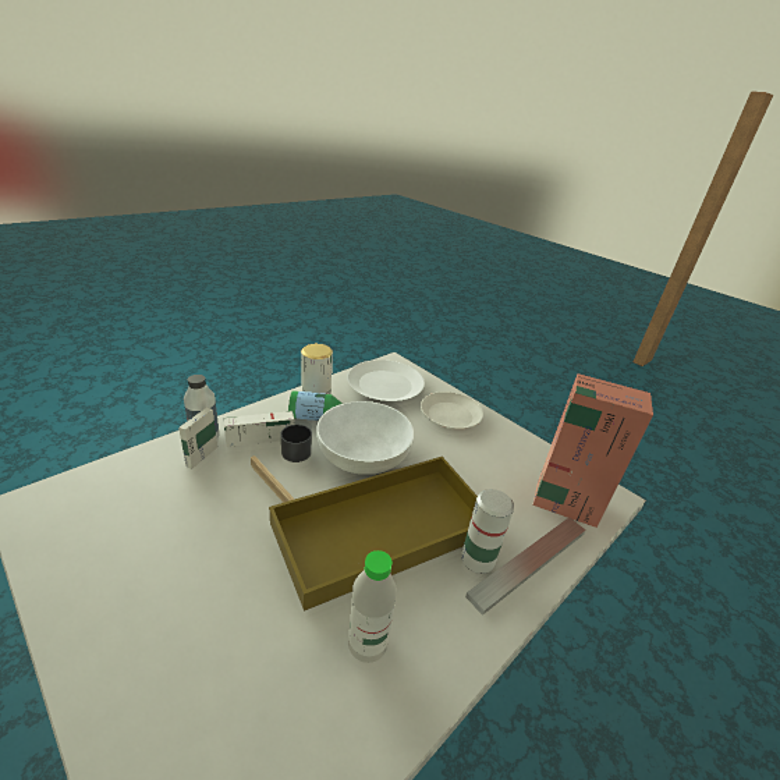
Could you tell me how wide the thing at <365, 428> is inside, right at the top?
179 mm
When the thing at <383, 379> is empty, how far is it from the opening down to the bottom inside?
15 mm
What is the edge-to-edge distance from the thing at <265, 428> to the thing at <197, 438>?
16 mm
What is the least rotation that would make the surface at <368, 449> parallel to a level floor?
0°
